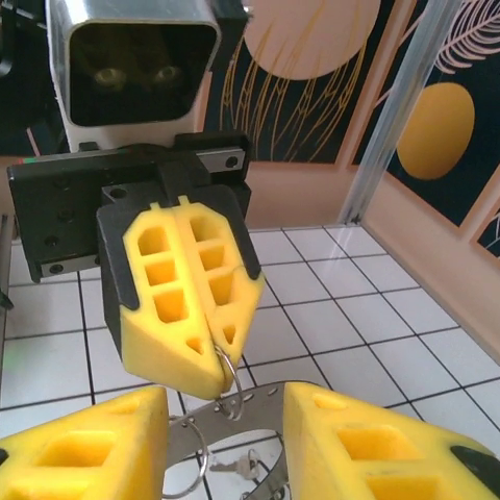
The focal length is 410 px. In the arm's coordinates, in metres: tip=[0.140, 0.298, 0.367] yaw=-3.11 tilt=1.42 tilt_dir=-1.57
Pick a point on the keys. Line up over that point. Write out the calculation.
Keys: pixel (243, 463)
Where the gripper would land: below the image
Error right in the image ≈ 0.092 m
Error up in the image ≈ 0.178 m
Image right, in the arm's axes = (cos(yaw), sin(yaw)) = (cos(-3.11), sin(-3.11)) = (-1.000, -0.032)
Image up, in the arm's axes = (-sin(yaw), cos(yaw)) = (0.032, -1.000)
Move = error right × image right + error up × image up = 0.092 × (-1.000, -0.032) + 0.178 × (0.032, -1.000) = (-0.086, -0.181) m
New position = tip + move = (0.140, 0.298) + (-0.086, -0.181) = (0.054, 0.117) m
Distance to move = √((-0.086)² + (-0.181)²) = 0.200 m
Lined up before the move (within 0.02 m)? 0.200 ≥ 0.02, so no
